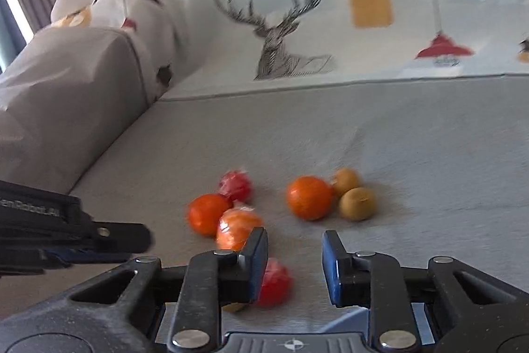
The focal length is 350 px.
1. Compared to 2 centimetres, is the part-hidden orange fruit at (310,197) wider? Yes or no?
yes
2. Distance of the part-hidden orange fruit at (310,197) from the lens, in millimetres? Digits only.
284
